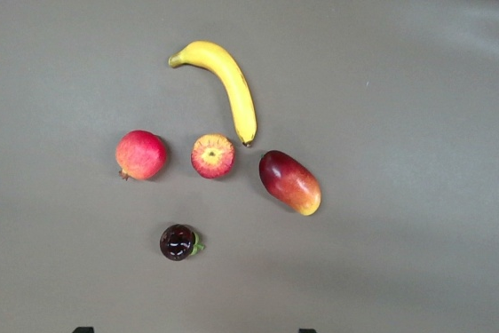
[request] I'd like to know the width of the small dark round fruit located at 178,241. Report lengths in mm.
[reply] 62 millimetres
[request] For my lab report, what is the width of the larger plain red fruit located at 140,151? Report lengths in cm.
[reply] 7.9 centimetres
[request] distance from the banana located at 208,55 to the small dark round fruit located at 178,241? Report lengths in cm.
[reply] 29.9 centimetres
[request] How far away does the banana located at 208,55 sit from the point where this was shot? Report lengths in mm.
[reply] 534 millimetres
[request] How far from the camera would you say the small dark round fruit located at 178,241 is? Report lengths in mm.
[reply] 569 millimetres
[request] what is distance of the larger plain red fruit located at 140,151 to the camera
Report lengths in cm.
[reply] 53.4 centimetres
